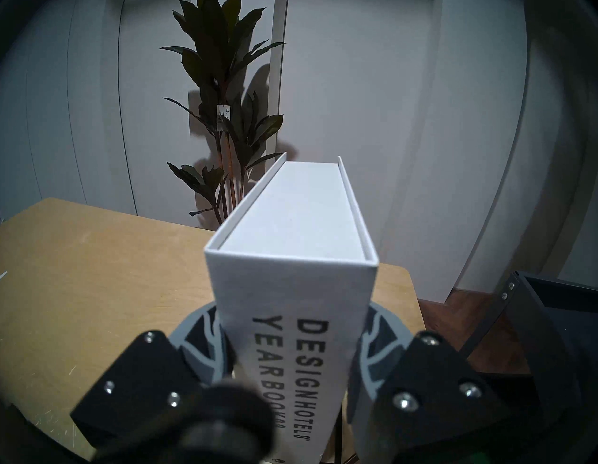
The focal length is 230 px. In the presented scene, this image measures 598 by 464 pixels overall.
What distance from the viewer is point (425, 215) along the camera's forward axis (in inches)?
49.20

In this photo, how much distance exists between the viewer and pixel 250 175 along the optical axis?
53.99 inches

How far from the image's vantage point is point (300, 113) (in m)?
1.329

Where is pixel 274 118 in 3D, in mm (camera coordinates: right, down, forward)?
(-119, -563, 1111)

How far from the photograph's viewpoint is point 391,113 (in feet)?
4.013

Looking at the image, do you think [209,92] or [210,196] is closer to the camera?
[209,92]

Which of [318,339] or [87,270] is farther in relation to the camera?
[87,270]

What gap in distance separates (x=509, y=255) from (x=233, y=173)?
1950 millimetres

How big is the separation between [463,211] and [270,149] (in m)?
1.153

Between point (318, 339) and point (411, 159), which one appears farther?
point (411, 159)

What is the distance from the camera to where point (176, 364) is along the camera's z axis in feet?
0.205

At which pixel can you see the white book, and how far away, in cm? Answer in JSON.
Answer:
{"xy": [292, 258], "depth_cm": 7.0}

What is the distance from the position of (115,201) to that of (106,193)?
0.356 feet

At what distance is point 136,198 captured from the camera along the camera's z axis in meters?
1.876

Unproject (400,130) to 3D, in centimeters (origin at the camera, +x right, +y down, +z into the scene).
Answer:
(57.9, -57.6, 125.5)

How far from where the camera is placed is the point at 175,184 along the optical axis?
5.646 feet

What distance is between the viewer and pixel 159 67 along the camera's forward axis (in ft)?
4.371

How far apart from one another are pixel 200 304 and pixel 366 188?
4.259ft
